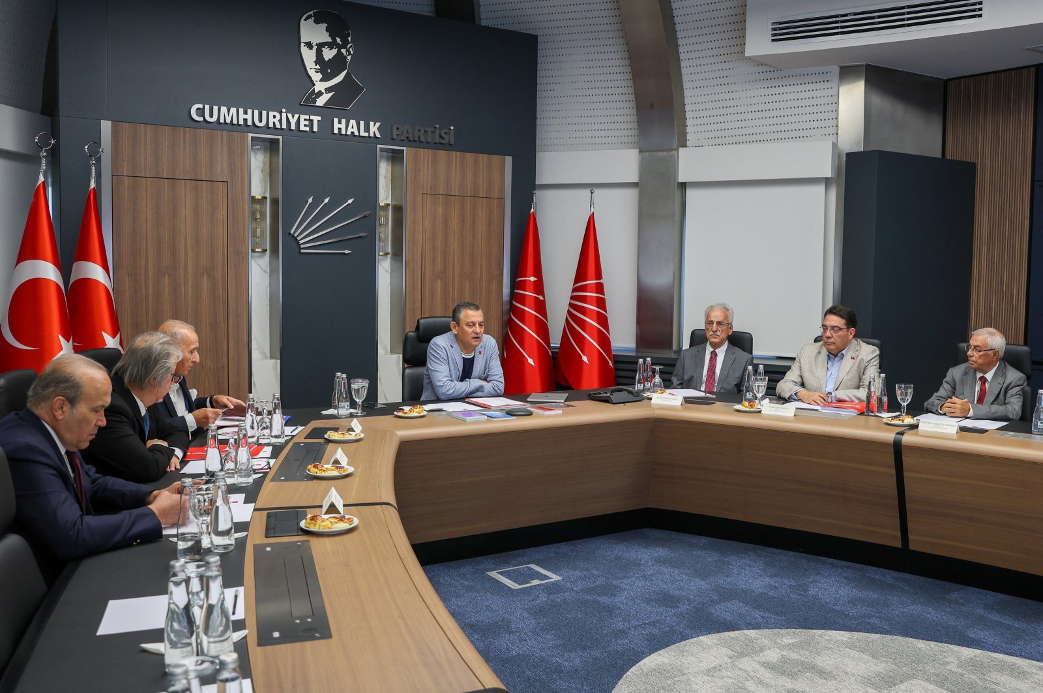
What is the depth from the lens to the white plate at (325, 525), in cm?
227.7
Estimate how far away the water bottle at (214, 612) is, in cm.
145.9
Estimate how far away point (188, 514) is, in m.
1.969
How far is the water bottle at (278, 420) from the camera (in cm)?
346.1
